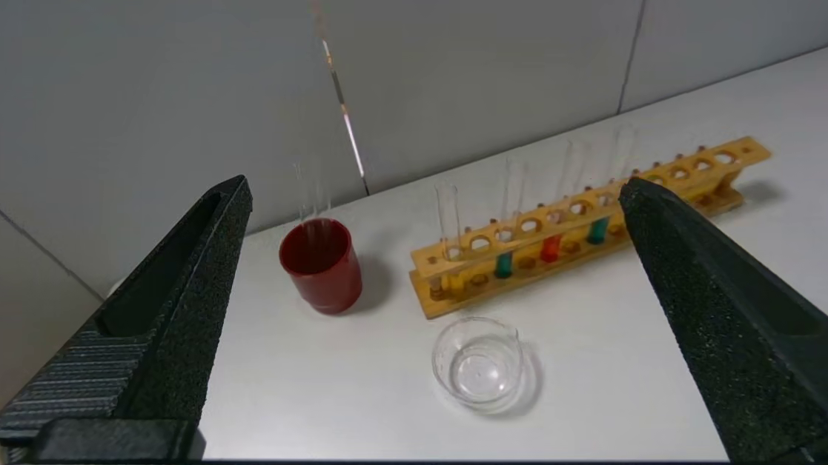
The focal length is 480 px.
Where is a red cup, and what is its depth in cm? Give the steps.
Location: (317, 254)
Edges: (300, 225), (351, 305)
Apparent span = sqrt((351 - 300)**2 + (305 - 225)**2) = 95 px
Physical span ~ 11.3 cm
Distance from the camera = focal length * physical span / apparent span = 480 * 11.3 / 95 = 57.1 cm
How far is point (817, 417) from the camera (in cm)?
6.4
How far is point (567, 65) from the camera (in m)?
0.649
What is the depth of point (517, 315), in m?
0.538
